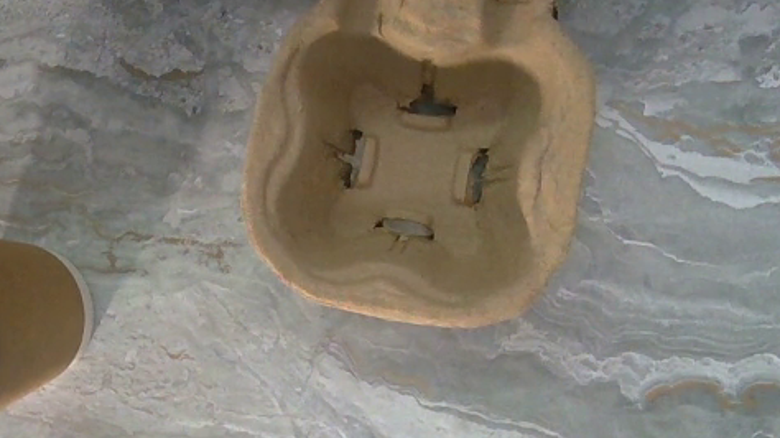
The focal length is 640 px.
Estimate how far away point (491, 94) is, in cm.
23.0
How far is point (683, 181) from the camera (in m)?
0.239
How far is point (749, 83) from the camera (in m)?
0.233
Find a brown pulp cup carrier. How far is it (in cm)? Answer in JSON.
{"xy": [423, 162], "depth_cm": 24.2}
